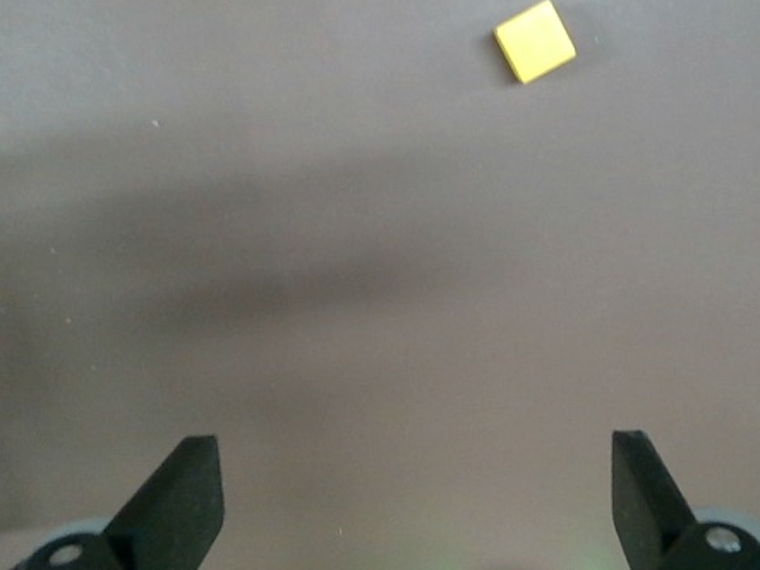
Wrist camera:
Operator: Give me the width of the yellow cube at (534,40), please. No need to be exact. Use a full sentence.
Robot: Side to side, the width of the yellow cube at (534,40) is about 2 inches.
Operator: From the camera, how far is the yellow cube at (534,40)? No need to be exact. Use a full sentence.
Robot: By my estimate, the yellow cube at (534,40) is 22 inches from the camera.
